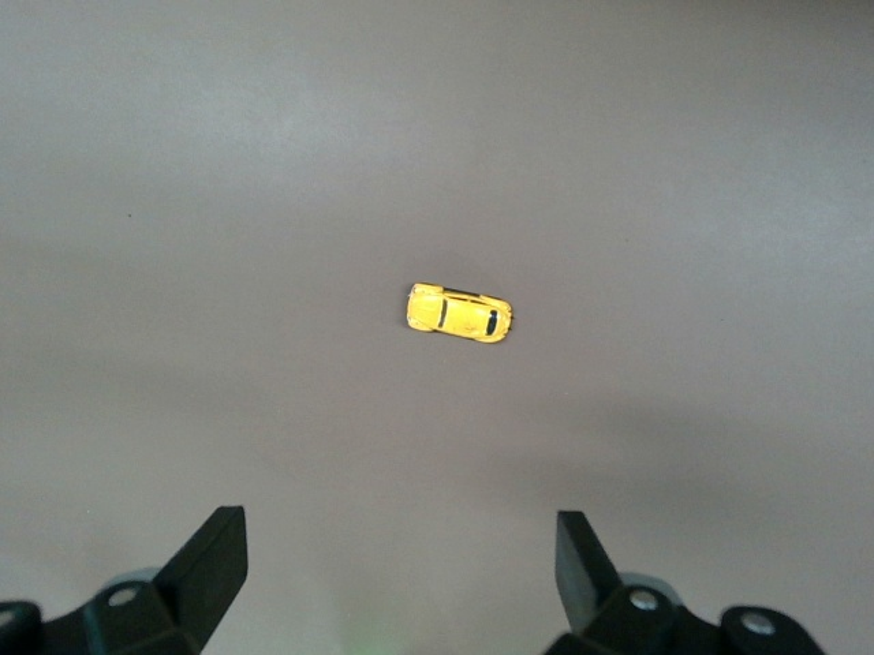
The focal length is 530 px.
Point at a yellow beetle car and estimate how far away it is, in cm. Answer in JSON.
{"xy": [456, 313], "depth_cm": 51.5}
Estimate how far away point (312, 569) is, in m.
0.617
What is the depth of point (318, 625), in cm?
63.0
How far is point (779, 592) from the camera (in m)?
0.583
